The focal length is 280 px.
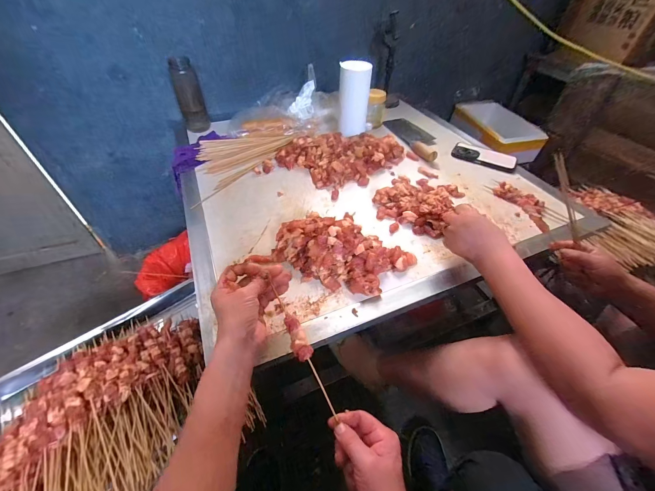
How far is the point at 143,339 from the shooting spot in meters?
0.579

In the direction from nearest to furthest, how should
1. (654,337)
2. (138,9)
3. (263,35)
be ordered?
(654,337)
(138,9)
(263,35)

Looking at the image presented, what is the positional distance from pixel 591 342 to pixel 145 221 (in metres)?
1.315

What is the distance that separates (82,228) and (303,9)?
1119 millimetres

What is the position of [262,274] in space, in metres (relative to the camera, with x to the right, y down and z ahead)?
(-0.096, 0.044, 0.417)

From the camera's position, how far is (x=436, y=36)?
1.052 meters

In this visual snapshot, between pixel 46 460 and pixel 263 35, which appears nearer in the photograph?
pixel 46 460

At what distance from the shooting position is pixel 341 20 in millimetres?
891

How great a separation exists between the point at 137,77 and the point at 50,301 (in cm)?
86.0

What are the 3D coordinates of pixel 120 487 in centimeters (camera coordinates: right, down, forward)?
(-31.8, 37.2, 43.3)

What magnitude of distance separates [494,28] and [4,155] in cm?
165.3

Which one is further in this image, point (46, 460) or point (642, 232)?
point (642, 232)

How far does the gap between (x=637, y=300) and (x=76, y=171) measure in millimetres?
1509

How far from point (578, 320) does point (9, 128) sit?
1.410m

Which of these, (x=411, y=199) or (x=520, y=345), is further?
(x=411, y=199)

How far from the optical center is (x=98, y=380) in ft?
1.607

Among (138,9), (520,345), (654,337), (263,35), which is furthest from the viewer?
(263,35)

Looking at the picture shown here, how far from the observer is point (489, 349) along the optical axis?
44.0 centimetres

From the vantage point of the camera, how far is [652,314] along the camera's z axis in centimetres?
51.0

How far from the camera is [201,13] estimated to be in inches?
29.91

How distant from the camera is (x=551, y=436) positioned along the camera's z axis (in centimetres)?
38.3

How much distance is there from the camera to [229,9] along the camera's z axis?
30.46 inches

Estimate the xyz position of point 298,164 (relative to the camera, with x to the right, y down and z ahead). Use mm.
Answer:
(-76, -212, 742)
